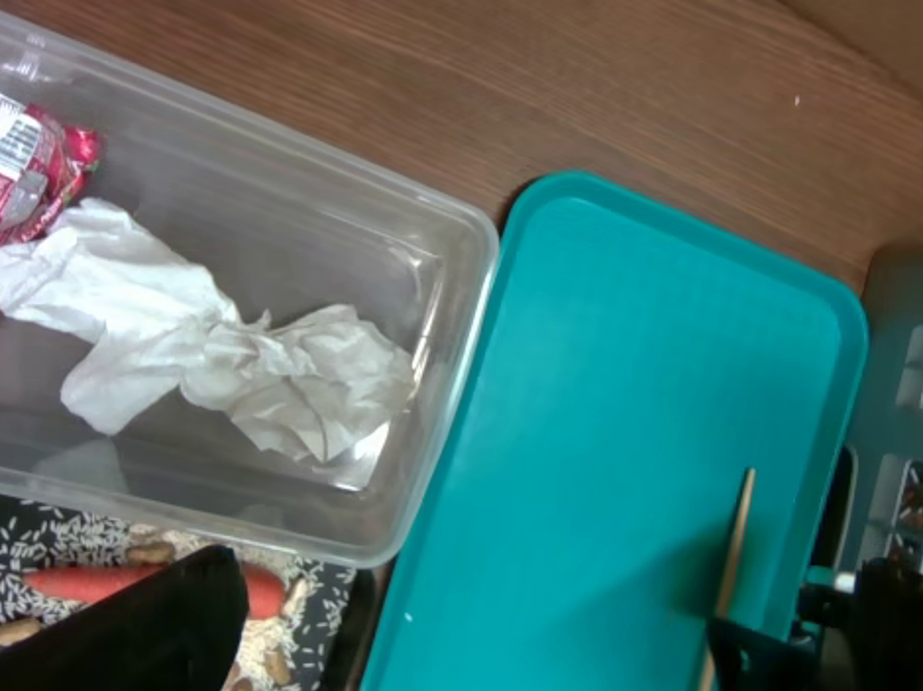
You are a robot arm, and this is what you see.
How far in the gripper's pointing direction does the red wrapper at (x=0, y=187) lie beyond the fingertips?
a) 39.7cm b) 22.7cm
b) 22.7cm
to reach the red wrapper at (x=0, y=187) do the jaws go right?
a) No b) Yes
a) No
